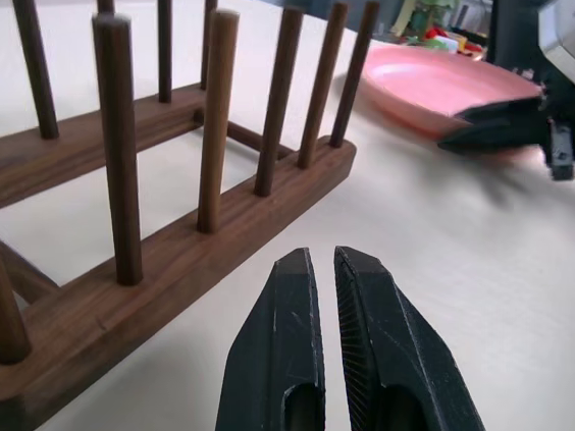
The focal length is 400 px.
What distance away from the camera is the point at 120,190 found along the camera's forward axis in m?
0.113

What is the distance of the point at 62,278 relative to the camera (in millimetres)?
152

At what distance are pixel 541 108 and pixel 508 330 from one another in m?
0.168

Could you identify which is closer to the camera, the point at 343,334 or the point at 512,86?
the point at 343,334

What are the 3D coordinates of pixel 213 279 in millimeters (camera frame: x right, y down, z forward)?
(-29, 25, 158)

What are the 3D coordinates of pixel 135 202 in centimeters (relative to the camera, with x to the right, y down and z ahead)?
(-4.5, -0.4, 11.9)

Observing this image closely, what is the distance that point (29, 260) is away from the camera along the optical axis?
0.511ft

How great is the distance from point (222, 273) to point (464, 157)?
8.82 inches

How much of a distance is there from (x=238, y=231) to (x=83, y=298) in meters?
0.063

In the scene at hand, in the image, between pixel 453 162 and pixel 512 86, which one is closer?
pixel 453 162

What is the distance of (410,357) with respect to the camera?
6.3 cm

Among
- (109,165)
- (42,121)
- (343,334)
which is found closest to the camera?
(343,334)

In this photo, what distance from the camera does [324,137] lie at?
0.250 meters

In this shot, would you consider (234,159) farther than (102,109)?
Yes

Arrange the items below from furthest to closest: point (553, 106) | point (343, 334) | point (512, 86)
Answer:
point (512, 86)
point (553, 106)
point (343, 334)

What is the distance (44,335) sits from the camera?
11.3cm

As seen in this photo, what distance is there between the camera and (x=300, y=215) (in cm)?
20.8

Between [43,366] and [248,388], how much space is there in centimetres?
7.8

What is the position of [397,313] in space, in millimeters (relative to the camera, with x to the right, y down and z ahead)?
(19, 17, 70)

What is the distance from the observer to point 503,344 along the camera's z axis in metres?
0.166

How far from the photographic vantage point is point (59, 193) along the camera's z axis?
0.630 ft

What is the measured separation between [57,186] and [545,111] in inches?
11.42

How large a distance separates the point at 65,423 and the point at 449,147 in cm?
29.5
